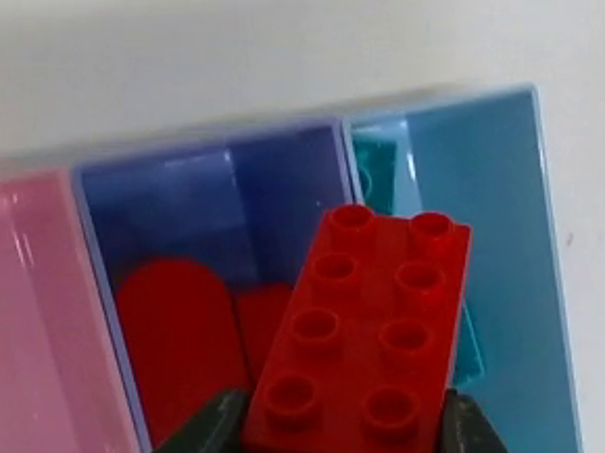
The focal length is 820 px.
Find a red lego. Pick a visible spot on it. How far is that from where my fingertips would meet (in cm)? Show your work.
Where the fingertips would meet: pixel (323, 414), depth ≈ 14.9 cm
Red lego: pixel (349, 397), depth ≈ 13.5 cm
Forward = object depth - fingertip depth = 13.5 - 14.9 = -1.4 cm
Right of the fingertips ≈ 0.5 cm
Down from the fingertips ≈ -0.4 cm
Straight-line distance = √(forward² + right² + down²) = √((-1.4)² + 0.5² + (-0.4)²) = 1.5 cm
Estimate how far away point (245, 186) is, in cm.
27.9
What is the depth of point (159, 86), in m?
0.269
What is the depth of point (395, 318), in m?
0.149
